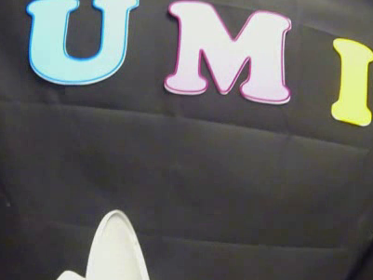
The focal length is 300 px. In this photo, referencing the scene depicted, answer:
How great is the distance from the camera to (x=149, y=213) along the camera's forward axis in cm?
88.1

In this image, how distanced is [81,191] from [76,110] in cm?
28.1

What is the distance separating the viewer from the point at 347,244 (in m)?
0.944

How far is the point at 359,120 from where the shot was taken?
0.881 metres

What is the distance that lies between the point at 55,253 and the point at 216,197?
22.83 inches

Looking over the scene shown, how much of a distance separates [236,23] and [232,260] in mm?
865

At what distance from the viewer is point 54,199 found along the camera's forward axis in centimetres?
85.0

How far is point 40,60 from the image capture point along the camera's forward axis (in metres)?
0.799

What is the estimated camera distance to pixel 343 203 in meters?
0.914

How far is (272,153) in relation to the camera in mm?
878

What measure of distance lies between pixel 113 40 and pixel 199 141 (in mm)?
418

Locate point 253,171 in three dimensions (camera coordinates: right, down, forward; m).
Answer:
(0.203, 0.104, 0.882)

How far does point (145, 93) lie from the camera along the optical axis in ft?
2.753

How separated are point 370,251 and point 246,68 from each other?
938mm

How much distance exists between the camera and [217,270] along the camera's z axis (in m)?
0.929

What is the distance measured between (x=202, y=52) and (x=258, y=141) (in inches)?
13.14

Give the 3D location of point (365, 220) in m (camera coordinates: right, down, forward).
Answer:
(0.691, 0.316, 0.934)

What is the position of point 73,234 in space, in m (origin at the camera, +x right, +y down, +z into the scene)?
(-0.356, 0.350, 0.870)
